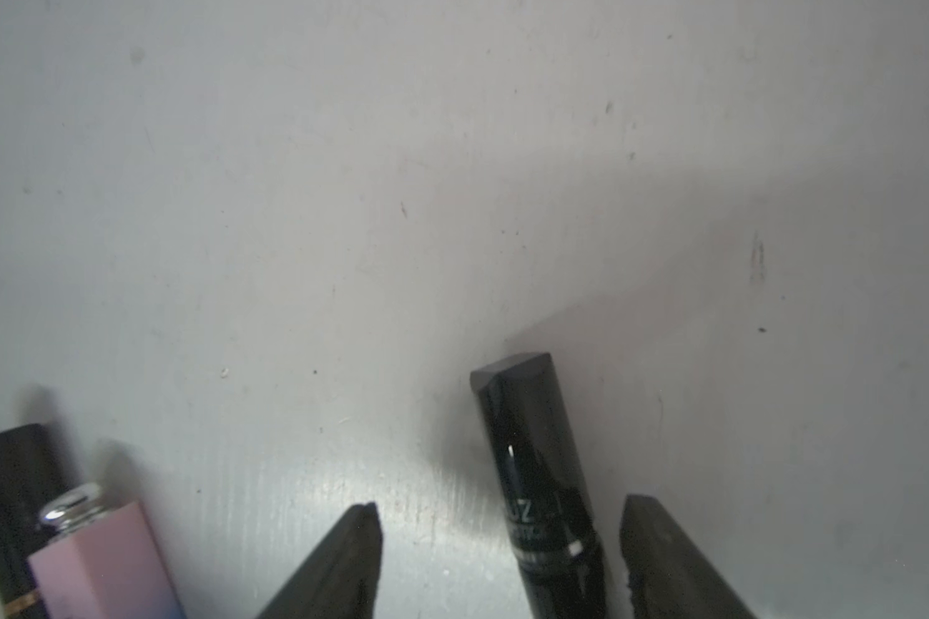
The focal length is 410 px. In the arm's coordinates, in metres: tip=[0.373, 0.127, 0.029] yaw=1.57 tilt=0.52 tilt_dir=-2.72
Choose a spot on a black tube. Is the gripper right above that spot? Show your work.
Black tube: pixel (524, 437)
Spot straight below the gripper: (496, 477)
Error right in the image ~ 0.010 m
Error up in the image ~ 0.018 m
Image right, in the arm's axes = (cos(yaw), sin(yaw)) = (cos(1.57), sin(1.57)) = (0.001, 1.000)
Image up, in the arm's axes = (-sin(yaw), cos(yaw)) = (-1.000, 0.001)
Move = error right * image right + error up * image up = 0.010 * (0.001, 1.000) + 0.018 * (-1.000, 0.001) = (-0.018, 0.010) m
Target = tip + move = (0.373, 0.127) + (-0.018, 0.010) = (0.355, 0.137) m
Distance to move = sqrt((-0.018)**2 + 0.010**2) = 0.021 m
Lined up (within 0.02 m)? 0.021 >= 0.02, so no
